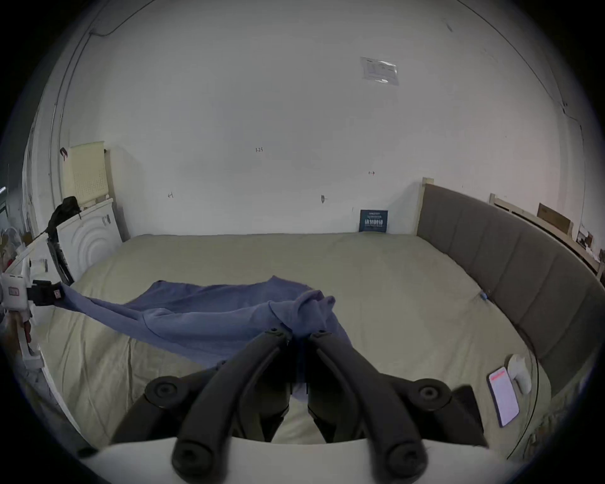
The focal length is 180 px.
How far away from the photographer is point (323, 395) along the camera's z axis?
65 mm

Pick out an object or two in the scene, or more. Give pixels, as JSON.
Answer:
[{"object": "grey padded headboard", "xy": [507, 261]}]

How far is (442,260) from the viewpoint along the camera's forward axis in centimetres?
60.3

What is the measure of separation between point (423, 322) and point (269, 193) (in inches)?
35.36

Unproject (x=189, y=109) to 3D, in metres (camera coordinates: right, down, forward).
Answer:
(-0.652, -0.768, 0.704)

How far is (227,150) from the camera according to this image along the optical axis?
32.90 inches

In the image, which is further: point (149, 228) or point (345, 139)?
point (149, 228)

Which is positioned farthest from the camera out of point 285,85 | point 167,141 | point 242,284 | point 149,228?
point 149,228

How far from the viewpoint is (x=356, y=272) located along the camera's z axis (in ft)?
2.01

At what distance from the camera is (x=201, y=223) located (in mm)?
1012

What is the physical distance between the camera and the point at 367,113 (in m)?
0.75

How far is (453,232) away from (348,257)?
1.633 feet

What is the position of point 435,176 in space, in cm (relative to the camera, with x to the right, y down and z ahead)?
(83.7, -41.3, 87.3)

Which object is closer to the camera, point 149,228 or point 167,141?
point 167,141

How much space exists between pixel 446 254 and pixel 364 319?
54.9cm

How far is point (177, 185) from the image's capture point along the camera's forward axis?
2.972 feet

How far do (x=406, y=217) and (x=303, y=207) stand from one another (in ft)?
2.11

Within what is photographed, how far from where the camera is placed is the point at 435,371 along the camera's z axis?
24.5cm
